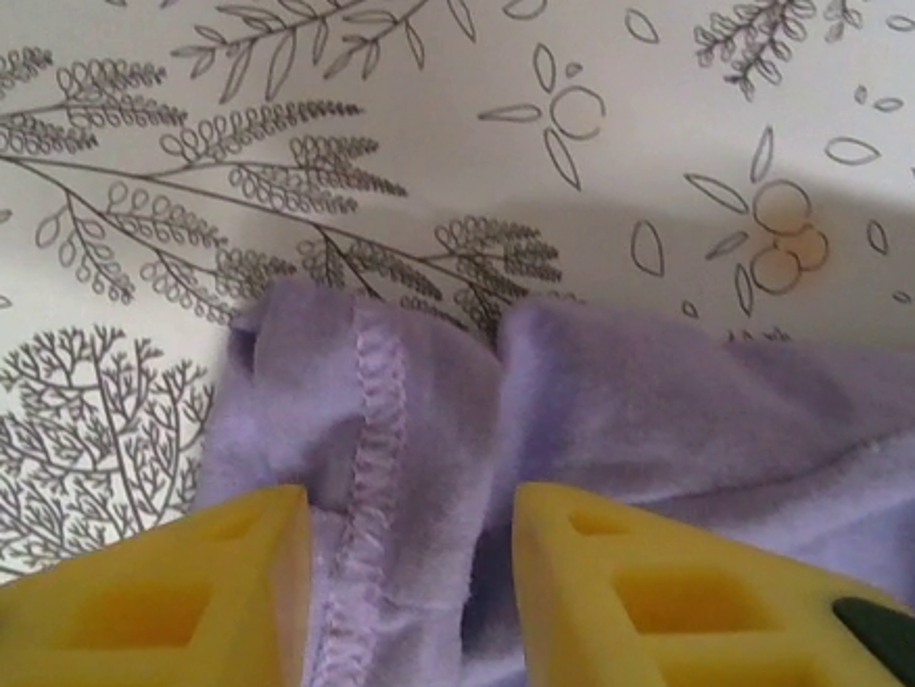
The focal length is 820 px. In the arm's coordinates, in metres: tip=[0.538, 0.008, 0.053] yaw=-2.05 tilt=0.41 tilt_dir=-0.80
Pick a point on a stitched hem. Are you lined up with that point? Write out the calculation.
Stitched hem: at (345, 644)
Going straight down, the gripper lands at: (394, 461)
Offset right in the image ≈ -0.008 m
Offset up in the image ≈ -0.027 m
Image right, in the arm's axes = (cos(yaw), sin(yaw)) = (cos(-2.05), sin(-2.05)) = (-0.461, -0.887)
Image up, in the arm's axes = (-sin(yaw), cos(yaw)) = (0.887, -0.461)
Move = offset right × image right + offset up × image up = -0.008 × (-0.461, -0.887) + (-0.027) × (0.887, -0.461) = (-0.020, 0.020) m
Target = tip + move = (0.538, 0.008) + (-0.020, 0.020) = (0.518, 0.028) m
Length of the move = √((-0.020)² + 0.020²) = 0.028 m
Lined up (within 0.02 m)? 0.028 ≥ 0.02, so no
